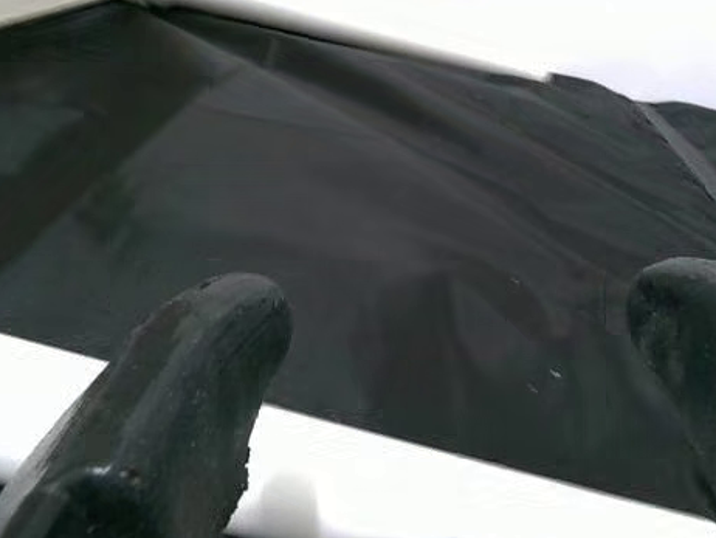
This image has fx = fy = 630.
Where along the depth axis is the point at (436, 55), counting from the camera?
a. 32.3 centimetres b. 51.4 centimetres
b
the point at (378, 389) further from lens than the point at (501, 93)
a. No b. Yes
a
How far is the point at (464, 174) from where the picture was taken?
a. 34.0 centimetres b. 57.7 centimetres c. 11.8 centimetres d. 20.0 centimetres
a
